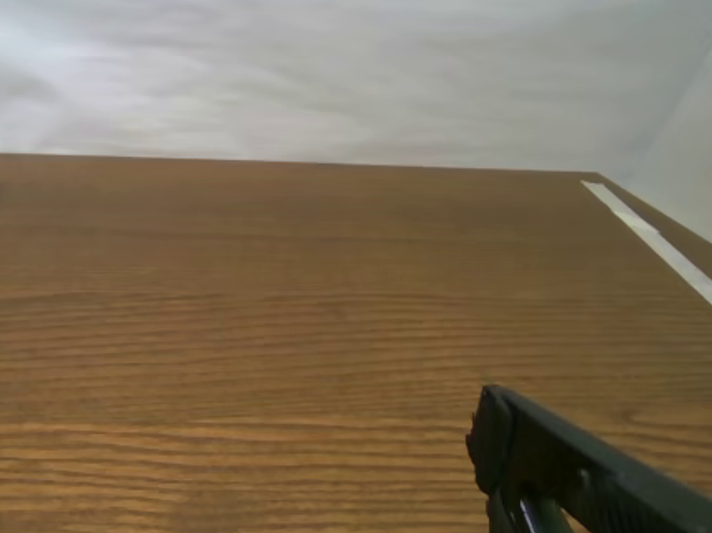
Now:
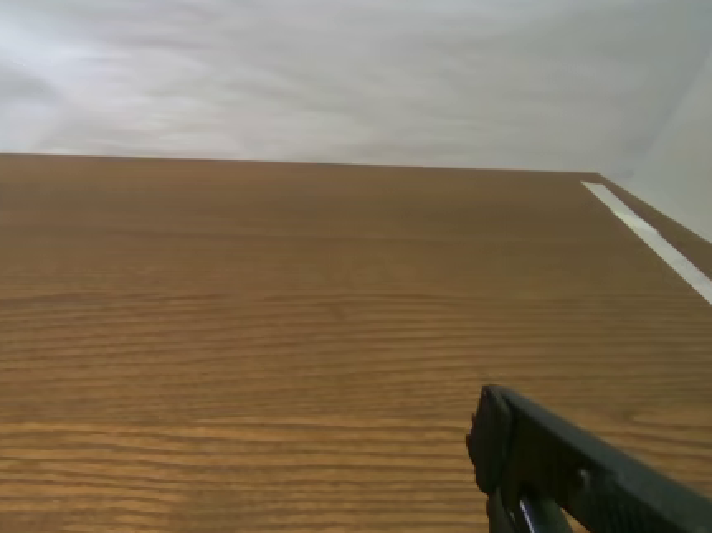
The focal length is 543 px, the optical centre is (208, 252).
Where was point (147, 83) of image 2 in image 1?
[148, 83]
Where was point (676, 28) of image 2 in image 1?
[677, 28]
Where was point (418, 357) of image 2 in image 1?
[418, 357]
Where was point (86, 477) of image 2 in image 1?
[87, 477]
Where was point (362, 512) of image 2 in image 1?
[362, 512]
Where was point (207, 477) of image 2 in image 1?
[207, 477]
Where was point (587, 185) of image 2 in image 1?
[587, 185]
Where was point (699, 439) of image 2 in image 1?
[699, 439]
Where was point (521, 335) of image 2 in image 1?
[521, 335]
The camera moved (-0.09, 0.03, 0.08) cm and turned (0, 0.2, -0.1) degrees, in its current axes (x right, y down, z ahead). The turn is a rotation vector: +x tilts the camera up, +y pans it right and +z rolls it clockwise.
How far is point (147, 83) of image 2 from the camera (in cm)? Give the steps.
Same point in image 1: (148, 83)
Lens distortion: small
Corrected for the turn = (148, 83) rotated by (0, -0.2, 0.1) degrees = (146, 83)
Disparity in x = 146 − 147 = -1 px, too small to triangulate
Depth ≈ 58.2 cm
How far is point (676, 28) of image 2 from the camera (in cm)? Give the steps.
Same point in image 1: (677, 28)
Lens distortion: small
Corrected for the turn = (677, 28) rotated by (0, -0.2, 0.1) degrees = (674, 29)
Disparity in x = 674 − 676 = -2 px, too small to triangulate
Depth ≈ 58.7 cm
